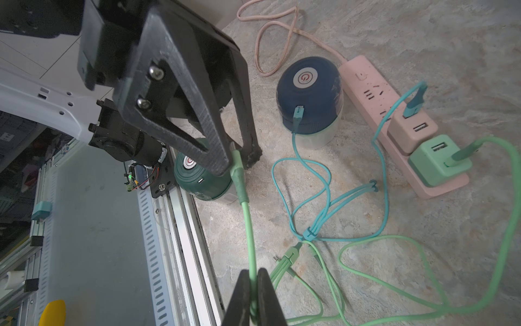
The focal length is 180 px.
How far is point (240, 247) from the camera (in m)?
0.318
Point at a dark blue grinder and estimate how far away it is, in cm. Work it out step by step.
Position in the image: (308, 93)
Endpoints: (278, 108), (343, 97)
Size in the image = sqrt((343 - 278)^2 + (108 - 97)^2) = 66 px
True size: about 8.4 cm
Distance from the camera = focal length * true size / size in the image = 180 * 8.4 / 66 = 22.9 cm
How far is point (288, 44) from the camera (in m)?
0.396
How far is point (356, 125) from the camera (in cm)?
30.4
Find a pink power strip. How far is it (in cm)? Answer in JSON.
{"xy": [367, 84], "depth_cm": 28.8}
